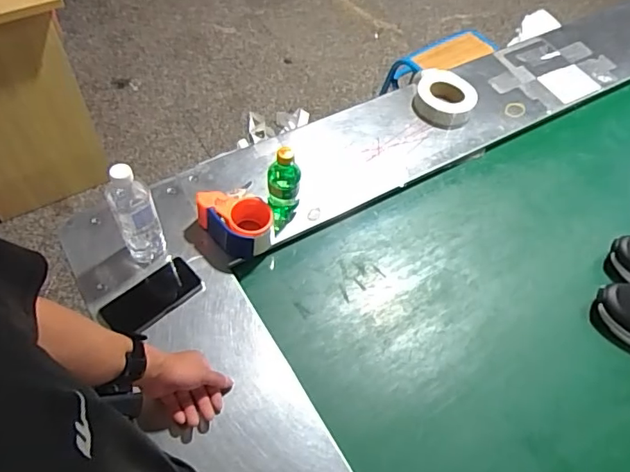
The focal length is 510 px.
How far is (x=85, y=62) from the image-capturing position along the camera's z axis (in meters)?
2.34

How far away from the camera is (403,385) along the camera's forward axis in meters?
0.87

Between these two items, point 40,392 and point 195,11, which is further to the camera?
point 195,11

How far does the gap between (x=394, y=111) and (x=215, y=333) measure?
661 mm

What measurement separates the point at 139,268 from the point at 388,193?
51.9cm

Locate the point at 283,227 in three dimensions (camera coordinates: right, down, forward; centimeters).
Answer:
(-6.1, -1.7, 99.1)

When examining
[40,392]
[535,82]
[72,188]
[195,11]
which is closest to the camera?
[40,392]

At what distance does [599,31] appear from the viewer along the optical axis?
56.74 inches

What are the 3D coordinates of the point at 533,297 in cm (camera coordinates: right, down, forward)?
(40.9, 11.5, 95.0)

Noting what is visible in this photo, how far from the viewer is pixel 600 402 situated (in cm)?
84.3

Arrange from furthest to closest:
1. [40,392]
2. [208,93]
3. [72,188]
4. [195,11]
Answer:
[195,11] → [208,93] → [72,188] → [40,392]

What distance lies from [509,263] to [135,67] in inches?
76.94

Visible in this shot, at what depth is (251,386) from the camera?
0.82 m

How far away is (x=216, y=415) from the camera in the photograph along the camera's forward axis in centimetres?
78.3

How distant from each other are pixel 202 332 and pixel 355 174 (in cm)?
46.2

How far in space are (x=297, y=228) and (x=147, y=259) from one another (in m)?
0.29

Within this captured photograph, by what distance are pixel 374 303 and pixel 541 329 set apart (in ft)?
0.98

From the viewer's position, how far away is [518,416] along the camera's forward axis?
83.4 centimetres

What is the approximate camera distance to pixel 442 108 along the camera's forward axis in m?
1.17

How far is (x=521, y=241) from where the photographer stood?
3.363 ft

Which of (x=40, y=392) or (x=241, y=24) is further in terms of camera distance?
(x=241, y=24)

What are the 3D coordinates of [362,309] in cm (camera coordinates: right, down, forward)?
(8.8, 13.5, 93.1)

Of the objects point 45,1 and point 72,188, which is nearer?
point 45,1
